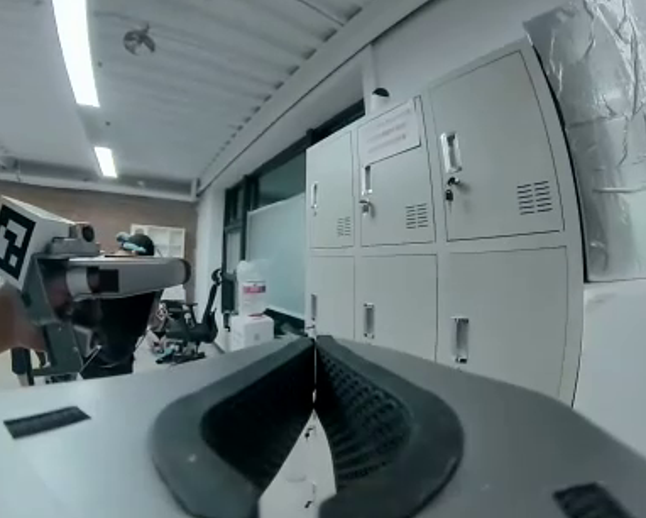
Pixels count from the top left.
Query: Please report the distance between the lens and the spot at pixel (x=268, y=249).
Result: 2.97 m.
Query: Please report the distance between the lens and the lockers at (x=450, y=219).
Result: 0.58 m.
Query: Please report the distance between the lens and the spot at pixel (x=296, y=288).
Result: 2.47 m.
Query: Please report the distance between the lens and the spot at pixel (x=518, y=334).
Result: 0.46 m.
